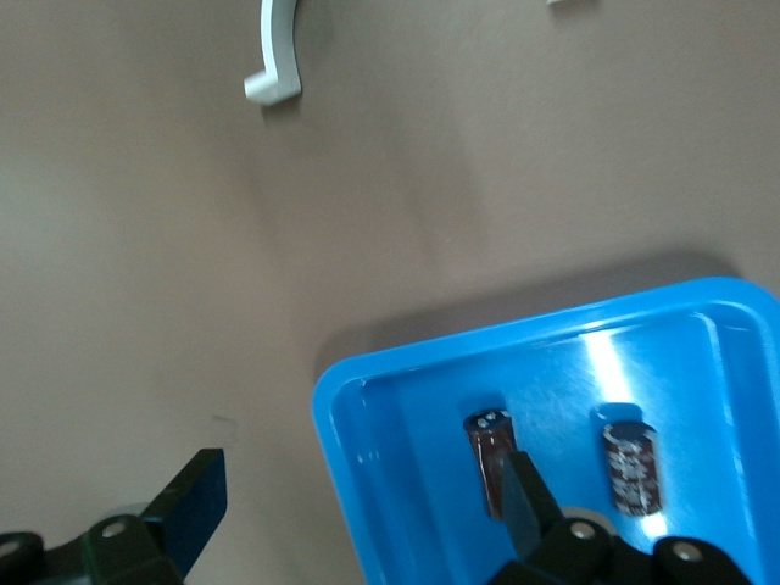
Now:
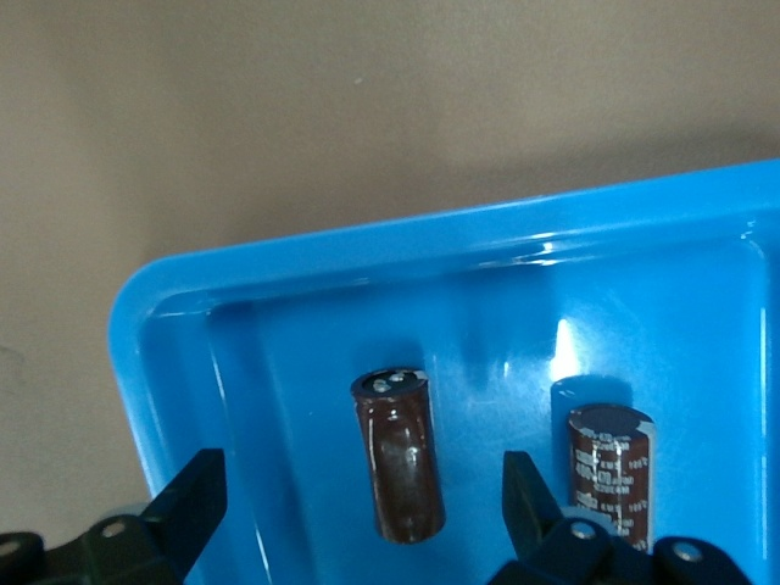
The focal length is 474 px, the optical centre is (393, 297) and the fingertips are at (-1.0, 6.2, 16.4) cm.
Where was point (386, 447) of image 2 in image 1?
[490, 461]
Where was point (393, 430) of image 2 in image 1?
[493, 450]
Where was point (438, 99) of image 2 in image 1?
[497, 246]
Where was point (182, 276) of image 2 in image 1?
[355, 369]
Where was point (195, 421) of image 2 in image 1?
[361, 453]
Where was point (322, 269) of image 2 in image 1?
[442, 360]
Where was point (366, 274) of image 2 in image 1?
[465, 358]
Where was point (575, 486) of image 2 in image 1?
[612, 475]
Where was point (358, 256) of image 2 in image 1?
[459, 350]
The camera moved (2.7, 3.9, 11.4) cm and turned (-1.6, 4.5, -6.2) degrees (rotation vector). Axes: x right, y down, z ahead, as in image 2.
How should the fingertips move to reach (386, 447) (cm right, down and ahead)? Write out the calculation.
Same point in image 1: (490, 461)
Lens distortion: small
With the camera's turn undone = (490, 461) rotated by (1.6, -4.5, 6.2) degrees = (434, 452)
Parallax in x = 434 - 386 = 48 px
Pixels from centre = 434 - 393 = 41 px
Depth = (focal length * move right - pixels from centre * move ahead) / parallax = (474 * 2.7 - 41 * 11.4) / 48 = (1279.8 - 467.4) / 48 = 812.4 / 48 = 16.9 cm
Right of the camera = (x - centre x) * depth / focal length = (386 - 393) * 16.9 / 474 = -0.2 cm
Down from the camera = (y - centre y) * depth / focal length = (447 - 297) * 16.9 / 474 = 5.3 cm
Offset = (right, down, depth) - fingertips = (-0.2, 5.3, 16.9) - (-1.0, 6.2, 16.4) = (0.8, -0.9, 0.5) cm
Is that point where the fingertips would close? maybe
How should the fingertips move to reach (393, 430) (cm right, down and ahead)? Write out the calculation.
Same point in image 1: (493, 450)
Lens distortion: small
With the camera's turn undone = (493, 450) rotated by (1.6, -4.5, 6.2) degrees = (438, 441)
Parallax in x = 438 - 393 = 45 px
Pixels from centre = 438 - 393 = 45 px
Depth = (focal length * move right - pixels from centre * move ahead) / parallax = (474 * 2.7 - 45 * 11.4) / 45 = (1279.8 - 513) / 45 = 766.8 / 45 = 17.0 cm
Right of the camera = (x - centre x) * depth / focal length = (393 - 393) * 17.0 / 474 = 0.0 cm
Down from the camera = (y - centre y) * depth / focal length = (430 - 297) * 17.0 / 474 = 4.8 cm
Offset = (right, down, depth) - fingertips = (0.0, 4.8, 17.0) - (-1.0, 6.2, 16.4) = (1.0, -1.4, 0.6) cm
Is that point where the fingertips would close? maybe
